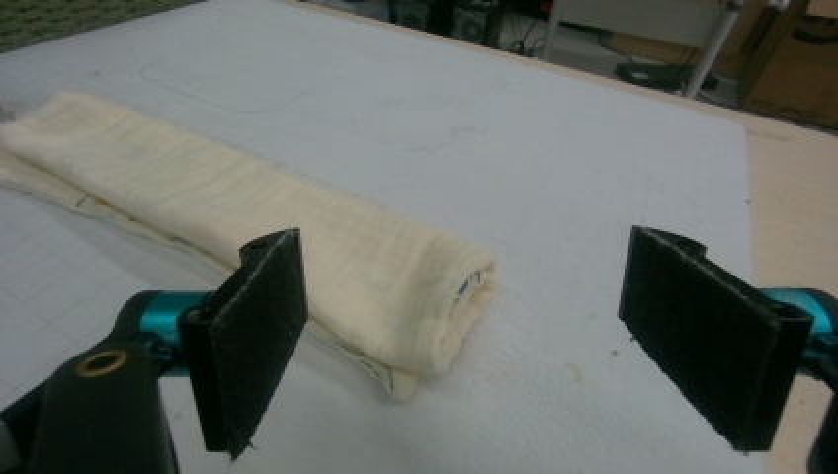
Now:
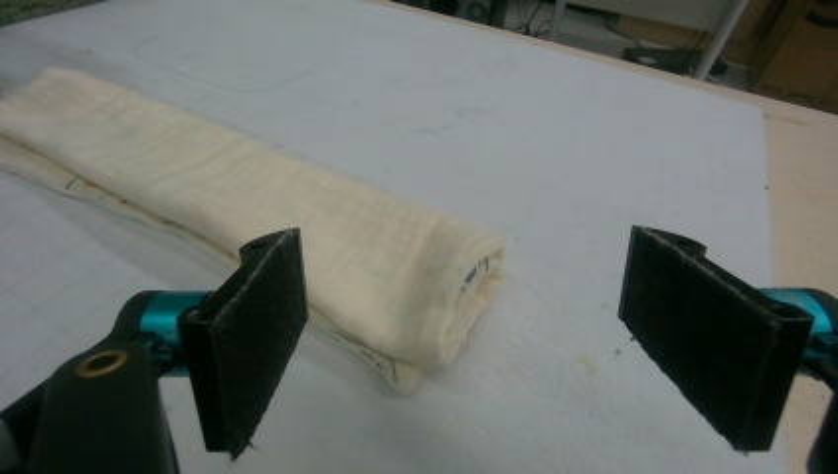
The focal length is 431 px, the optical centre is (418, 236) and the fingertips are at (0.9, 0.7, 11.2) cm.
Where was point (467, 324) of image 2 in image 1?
[460, 334]
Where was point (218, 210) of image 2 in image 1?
[224, 227]
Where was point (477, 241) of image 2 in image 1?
[470, 255]
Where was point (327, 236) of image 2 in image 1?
[327, 250]
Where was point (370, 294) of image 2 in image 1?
[368, 306]
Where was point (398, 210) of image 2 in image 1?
[394, 225]
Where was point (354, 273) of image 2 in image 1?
[353, 286]
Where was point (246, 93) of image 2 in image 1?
[248, 114]
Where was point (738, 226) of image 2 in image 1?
[721, 238]
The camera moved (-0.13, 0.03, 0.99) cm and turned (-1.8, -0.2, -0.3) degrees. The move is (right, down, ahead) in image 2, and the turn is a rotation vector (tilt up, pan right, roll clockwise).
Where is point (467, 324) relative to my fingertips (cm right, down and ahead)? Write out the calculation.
In image 1: (460, 334)
Lens distortion: small
With the camera's turn undone = (460, 334) rotated by (1.8, 0.2, 0.3) degrees = (461, 320)
Shift in x = 461 - 467 = -6 px, too small to triangulate
Depth ≈ 16.0 cm
Right of the camera = (x - centre x) * depth / focal length = (467 - 418) * 16.0 / 431 = 1.8 cm
Down from the camera = (y - centre y) * depth / focal length = (324 - 236) * 16.0 / 431 = 3.3 cm
From the fingertips = (right, down, depth) - fingertips = (1.8, 3.3, 16.0) - (0.9, 0.7, 11.2) = (0.9, 2.6, 4.8) cm
Between the fingers? no
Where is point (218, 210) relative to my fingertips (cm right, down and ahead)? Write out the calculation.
In image 1: (224, 227)
Lens distortion: small
With the camera's turn undone = (224, 227) rotated by (1.8, 0.2, 0.3) degrees = (226, 212)
Shift in x = 226 - 218 = 8 px, too small to triangulate
Depth ≈ 18.4 cm
Right of the camera = (x - centre x) * depth / focal length = (218 - 418) * 18.4 / 431 = -8.5 cm
Down from the camera = (y - centre y) * depth / focal length = (210 - 236) * 18.4 / 431 = -1.1 cm
From the fingertips = (right, down, depth) - fingertips = (-8.5, -1.1, 18.4) - (0.9, 0.7, 11.2) = (-9.4, -1.8, 7.2) cm
Between the fingers? no
